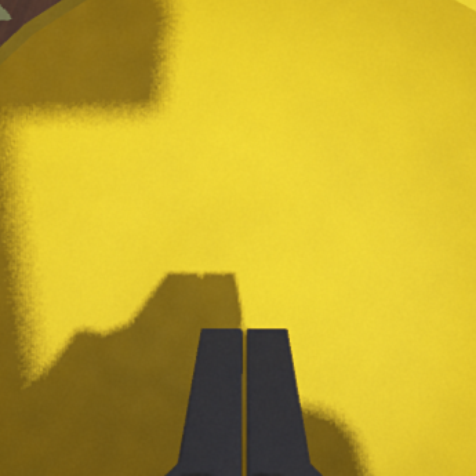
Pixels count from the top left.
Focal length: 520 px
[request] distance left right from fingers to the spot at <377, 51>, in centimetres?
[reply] Right: 3.5cm
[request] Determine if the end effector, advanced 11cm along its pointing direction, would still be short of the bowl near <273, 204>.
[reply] No
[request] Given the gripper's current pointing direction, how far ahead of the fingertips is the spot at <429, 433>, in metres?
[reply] 0.008m
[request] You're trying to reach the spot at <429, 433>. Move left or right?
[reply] Right
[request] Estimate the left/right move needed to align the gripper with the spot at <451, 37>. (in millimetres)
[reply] Right: 50mm
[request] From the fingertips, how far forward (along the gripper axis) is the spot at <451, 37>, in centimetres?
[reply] 5.0cm
